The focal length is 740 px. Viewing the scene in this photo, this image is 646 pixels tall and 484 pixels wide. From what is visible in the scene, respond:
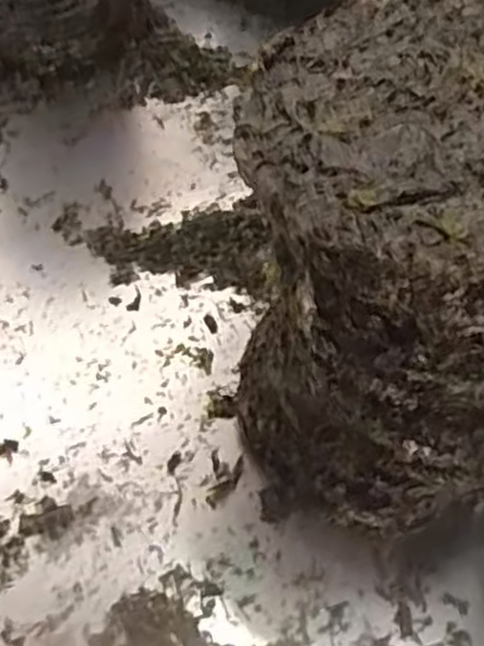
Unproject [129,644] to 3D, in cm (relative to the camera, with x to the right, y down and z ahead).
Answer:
(-6.5, 18.4, 47.4)

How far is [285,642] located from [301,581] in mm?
35

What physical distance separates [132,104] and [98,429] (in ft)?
1.278

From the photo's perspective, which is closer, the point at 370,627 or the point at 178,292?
the point at 370,627

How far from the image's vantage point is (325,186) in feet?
1.057

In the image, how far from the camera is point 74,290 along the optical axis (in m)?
0.631

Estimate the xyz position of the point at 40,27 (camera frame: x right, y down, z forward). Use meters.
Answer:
(-0.223, -0.325, 0.786)

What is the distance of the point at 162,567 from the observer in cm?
50.2

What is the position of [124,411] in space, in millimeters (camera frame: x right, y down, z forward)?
(-85, 62, 566)

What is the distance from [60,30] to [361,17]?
495mm

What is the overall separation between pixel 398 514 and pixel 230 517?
111 millimetres

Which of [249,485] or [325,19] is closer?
[325,19]

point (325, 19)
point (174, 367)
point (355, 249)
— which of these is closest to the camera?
point (355, 249)

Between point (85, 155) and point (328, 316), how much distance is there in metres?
0.437

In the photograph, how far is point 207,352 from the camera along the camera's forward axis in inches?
23.66

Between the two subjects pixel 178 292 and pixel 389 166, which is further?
pixel 178 292

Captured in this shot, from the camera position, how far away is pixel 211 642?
1.567 feet

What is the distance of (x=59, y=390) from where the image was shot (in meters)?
0.576

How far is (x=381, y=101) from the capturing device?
0.353 metres

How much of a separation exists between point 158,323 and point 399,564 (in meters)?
0.254

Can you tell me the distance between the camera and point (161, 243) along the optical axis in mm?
655

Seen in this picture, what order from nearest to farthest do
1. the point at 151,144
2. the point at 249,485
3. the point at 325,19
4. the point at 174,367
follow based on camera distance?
the point at 325,19 → the point at 249,485 → the point at 174,367 → the point at 151,144

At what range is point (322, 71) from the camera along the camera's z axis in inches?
14.37
